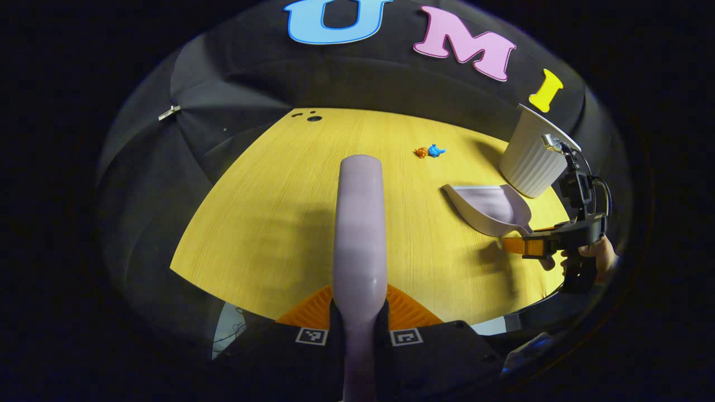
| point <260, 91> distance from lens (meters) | 0.49 |
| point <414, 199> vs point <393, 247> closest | point <393, 247> |
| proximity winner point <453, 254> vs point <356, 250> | point <356, 250> |
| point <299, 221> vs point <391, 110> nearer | point <299, 221> |
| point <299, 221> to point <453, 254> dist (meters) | 0.27 |
